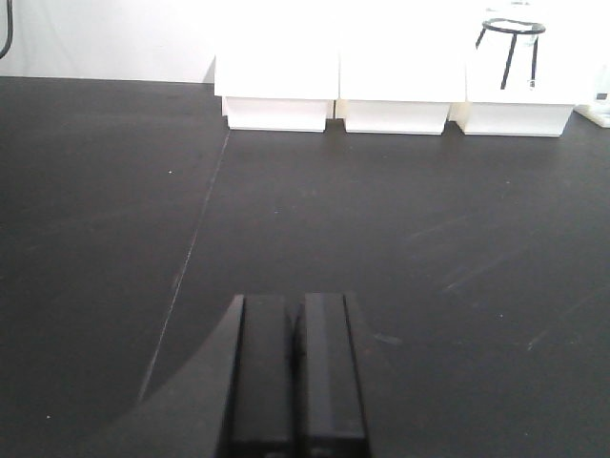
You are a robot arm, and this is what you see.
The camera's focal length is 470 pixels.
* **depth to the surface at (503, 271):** 39.0 centimeters
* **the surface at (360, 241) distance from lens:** 42.0 centimeters
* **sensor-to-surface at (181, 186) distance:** 49.6 centimeters
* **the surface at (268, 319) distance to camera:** 10.2 centimeters
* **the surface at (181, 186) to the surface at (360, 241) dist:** 20.1 centimeters
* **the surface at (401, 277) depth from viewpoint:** 38.0 centimeters
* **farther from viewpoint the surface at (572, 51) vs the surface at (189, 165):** The surface at (572, 51)
